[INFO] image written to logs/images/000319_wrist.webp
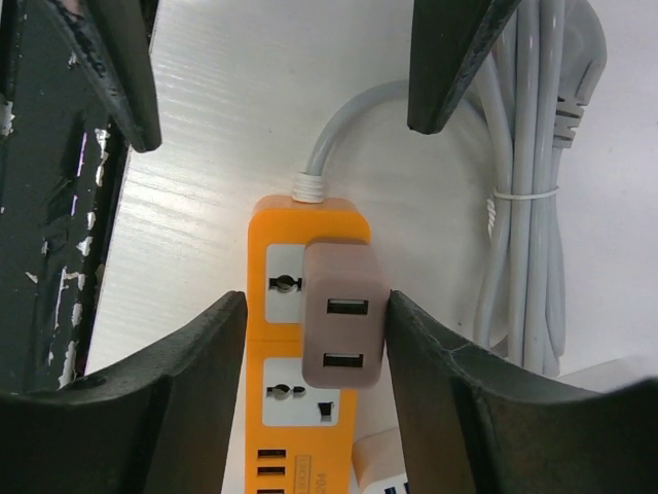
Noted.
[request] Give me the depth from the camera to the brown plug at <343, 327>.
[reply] Somewhere near 13.6 centimetres.
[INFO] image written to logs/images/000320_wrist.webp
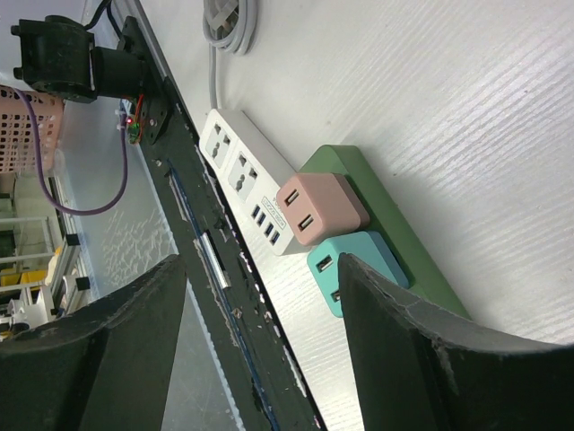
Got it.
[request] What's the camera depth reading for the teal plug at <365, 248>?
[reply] Somewhere near 22.1 centimetres.
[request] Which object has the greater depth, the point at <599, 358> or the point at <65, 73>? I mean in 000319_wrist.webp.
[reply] I'd go with the point at <599, 358>.
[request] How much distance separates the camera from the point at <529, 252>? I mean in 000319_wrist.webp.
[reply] Its depth is about 18.0 centimetres.
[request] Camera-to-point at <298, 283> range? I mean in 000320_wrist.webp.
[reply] It's 34.0 centimetres away.
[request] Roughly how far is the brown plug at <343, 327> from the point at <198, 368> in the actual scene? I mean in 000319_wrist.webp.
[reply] About 5.8 centimetres, straight-line.
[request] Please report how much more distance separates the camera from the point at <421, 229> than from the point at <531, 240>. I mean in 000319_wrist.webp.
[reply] About 3.1 centimetres.
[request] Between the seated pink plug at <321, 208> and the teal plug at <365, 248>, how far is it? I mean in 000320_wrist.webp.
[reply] About 3.3 centimetres.
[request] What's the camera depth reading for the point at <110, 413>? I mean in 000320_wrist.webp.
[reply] About 7.5 centimetres from the camera.
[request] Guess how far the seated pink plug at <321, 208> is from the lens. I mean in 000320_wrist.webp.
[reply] About 22.0 centimetres from the camera.
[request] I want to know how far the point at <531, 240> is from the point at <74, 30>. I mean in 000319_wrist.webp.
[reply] I get 16.7 centimetres.
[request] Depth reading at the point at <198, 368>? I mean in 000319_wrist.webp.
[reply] Approximately 8.7 centimetres.
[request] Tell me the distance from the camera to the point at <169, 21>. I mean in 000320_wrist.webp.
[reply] The camera is 47.8 centimetres from the point at <169, 21>.
